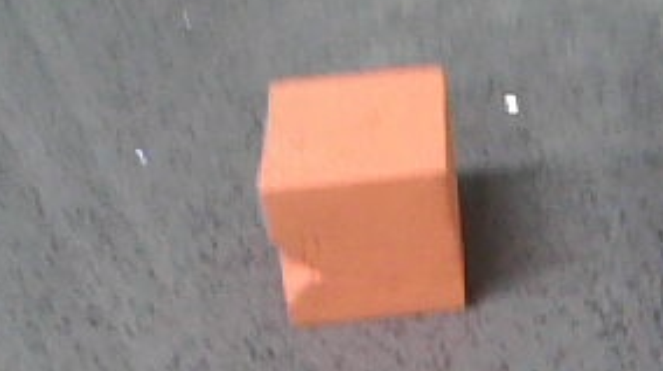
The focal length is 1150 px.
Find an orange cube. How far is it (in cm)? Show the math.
Pixel: (360, 145)
Edge pixels: (348, 75), (371, 317)
Apparent size = sqrt((371 - 348)**2 + (317 - 75)**2) = 243 px
True size ~ 8.2 cm
Distance from the camera = focal length * true size / apparent size = 1150 * 8.2 / 243 = 38.8 cm
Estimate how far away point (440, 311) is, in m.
0.390
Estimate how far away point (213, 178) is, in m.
0.458
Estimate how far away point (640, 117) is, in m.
0.460
